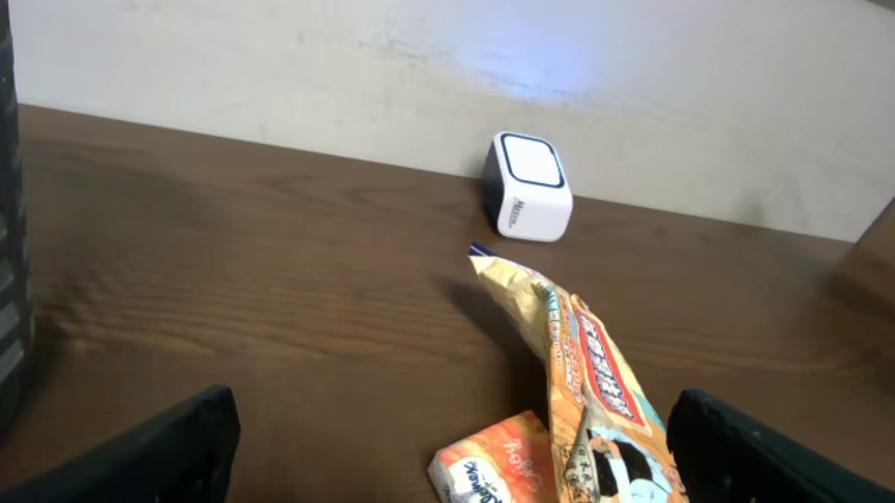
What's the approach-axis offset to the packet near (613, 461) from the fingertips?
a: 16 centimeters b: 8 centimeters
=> b
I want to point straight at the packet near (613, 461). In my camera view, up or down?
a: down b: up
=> a
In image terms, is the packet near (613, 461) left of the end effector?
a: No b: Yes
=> a
